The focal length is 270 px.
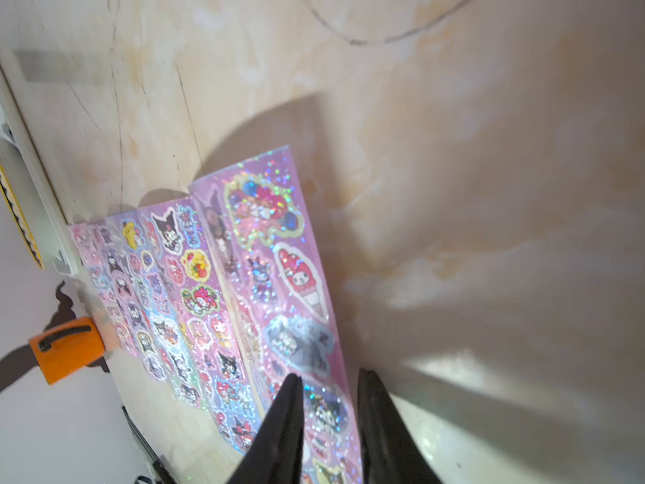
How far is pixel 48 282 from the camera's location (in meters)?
0.600

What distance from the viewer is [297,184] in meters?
0.089

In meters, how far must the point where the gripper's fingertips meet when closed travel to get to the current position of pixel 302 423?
0.015

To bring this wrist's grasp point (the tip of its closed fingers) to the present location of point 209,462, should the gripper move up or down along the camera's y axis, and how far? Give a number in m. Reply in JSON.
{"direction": "down", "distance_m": 0.170}

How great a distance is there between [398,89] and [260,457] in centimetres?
8.6

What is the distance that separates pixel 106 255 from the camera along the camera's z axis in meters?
0.280

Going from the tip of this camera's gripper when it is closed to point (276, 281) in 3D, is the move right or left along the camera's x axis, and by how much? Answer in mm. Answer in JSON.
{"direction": "left", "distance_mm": 21}

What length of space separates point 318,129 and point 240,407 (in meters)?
0.175

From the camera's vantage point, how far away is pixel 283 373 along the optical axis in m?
0.121

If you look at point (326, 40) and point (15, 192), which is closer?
point (326, 40)

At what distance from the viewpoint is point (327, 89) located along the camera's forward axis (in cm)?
7.4

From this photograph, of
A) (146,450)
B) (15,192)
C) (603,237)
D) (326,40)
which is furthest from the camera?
(146,450)

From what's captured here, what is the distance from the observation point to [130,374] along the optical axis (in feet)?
1.514

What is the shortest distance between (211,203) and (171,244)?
0.062 meters

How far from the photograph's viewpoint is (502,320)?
0.065 metres

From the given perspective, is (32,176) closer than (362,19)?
No

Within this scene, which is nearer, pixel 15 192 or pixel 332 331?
pixel 332 331

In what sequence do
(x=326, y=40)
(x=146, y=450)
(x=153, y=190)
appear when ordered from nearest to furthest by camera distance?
(x=326, y=40) → (x=153, y=190) → (x=146, y=450)

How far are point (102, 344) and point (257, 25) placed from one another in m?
0.671

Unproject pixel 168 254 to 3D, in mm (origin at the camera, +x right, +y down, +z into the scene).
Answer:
(-93, 7, 168)

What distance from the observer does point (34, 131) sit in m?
0.355

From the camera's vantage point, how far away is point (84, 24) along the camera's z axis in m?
0.162

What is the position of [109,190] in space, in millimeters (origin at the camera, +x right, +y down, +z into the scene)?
(-177, -40, 230)

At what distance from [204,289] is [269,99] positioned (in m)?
0.113

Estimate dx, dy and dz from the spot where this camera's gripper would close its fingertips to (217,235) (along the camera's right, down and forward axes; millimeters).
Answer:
(-52, -51, 30)

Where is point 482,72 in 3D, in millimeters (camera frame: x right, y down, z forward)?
(32, -31, 52)

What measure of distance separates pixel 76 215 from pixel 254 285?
36.8 cm
